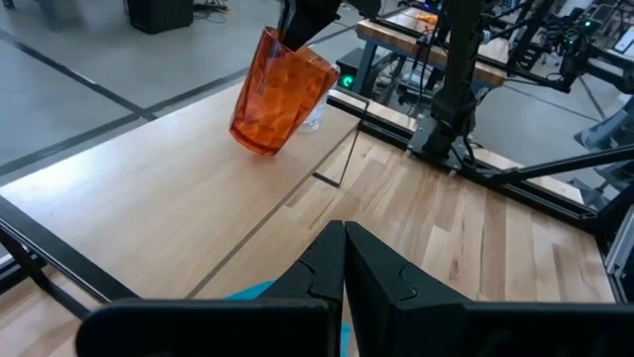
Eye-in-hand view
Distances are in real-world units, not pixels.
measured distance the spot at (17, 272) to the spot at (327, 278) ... 17 inches.
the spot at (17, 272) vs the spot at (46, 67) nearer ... The spot at (17, 272).
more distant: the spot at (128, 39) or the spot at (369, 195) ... The spot at (128, 39).
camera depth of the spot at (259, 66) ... 12 inches.
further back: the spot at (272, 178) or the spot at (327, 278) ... The spot at (272, 178).
